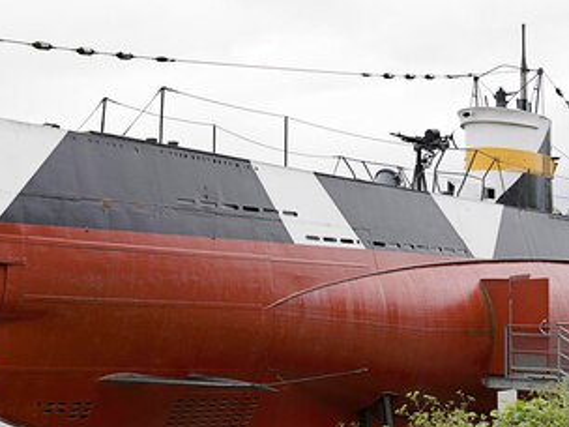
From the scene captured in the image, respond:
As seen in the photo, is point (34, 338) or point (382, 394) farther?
point (382, 394)

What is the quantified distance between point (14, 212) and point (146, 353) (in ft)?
7.85

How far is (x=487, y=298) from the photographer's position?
17862 mm

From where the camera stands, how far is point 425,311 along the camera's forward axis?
55.1 feet

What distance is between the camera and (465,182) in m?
22.3

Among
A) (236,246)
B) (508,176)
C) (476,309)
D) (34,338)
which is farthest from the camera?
(508,176)

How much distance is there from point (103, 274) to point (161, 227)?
1.20 metres

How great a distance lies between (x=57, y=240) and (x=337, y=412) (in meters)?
5.47

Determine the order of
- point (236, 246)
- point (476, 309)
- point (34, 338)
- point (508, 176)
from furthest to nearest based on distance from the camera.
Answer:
point (508, 176) > point (476, 309) > point (236, 246) > point (34, 338)

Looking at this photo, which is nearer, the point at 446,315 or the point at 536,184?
the point at 446,315

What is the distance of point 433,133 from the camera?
66.9ft

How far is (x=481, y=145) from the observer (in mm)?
23109

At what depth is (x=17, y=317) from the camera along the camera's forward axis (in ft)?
40.2

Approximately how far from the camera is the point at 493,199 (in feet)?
74.5

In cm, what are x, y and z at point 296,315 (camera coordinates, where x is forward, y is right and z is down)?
(1484, 16, 138)

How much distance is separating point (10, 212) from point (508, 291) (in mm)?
8637

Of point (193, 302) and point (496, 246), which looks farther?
point (496, 246)

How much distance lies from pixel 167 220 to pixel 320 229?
3088mm

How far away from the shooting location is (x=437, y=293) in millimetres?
17250

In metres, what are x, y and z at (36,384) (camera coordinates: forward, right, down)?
(12.53, -2.87, 1.99)

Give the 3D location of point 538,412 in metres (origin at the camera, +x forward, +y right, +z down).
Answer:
(13.12, 2.97, 2.34)

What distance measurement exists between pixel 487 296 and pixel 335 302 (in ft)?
11.6

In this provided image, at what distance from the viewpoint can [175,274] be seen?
13629 mm
